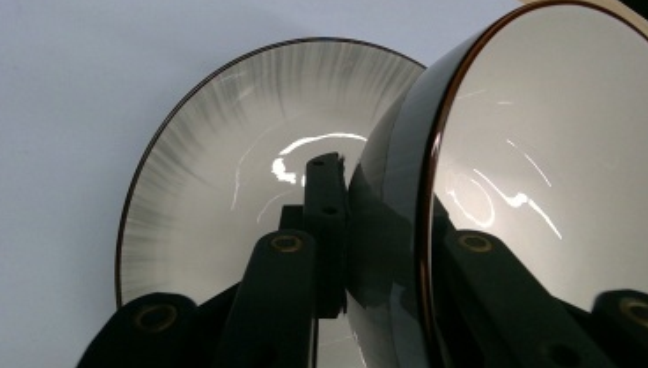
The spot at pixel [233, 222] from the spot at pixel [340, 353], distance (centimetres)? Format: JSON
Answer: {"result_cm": 7.2}
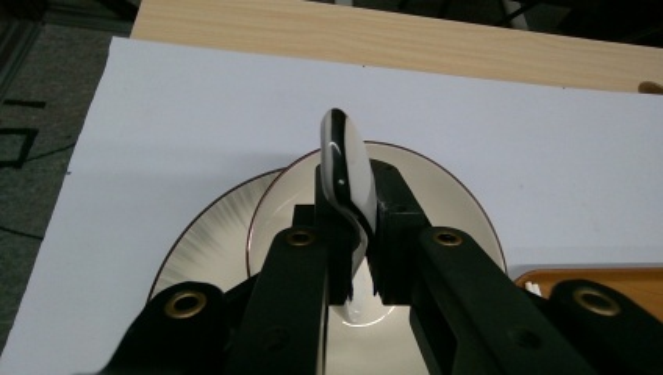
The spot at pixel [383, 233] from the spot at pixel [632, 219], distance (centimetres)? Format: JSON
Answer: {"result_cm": 29.0}
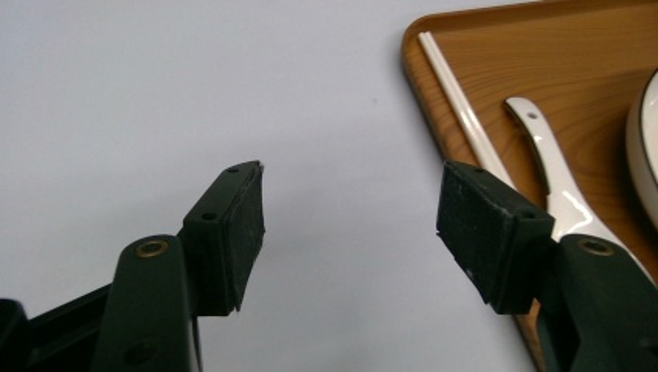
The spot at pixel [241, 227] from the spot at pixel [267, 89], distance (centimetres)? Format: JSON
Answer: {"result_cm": 13.5}
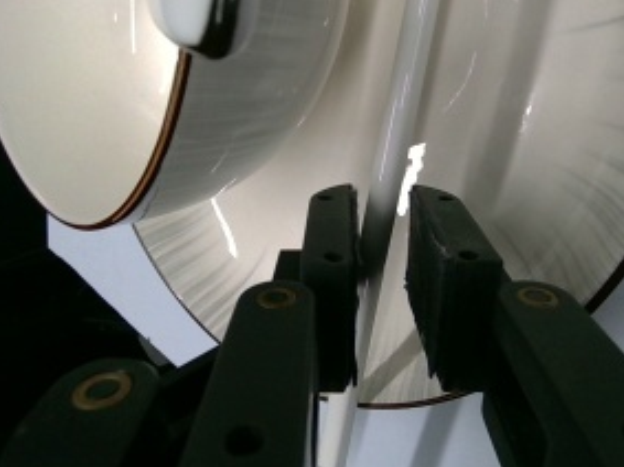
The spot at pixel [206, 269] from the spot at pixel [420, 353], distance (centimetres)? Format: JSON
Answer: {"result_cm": 8.7}
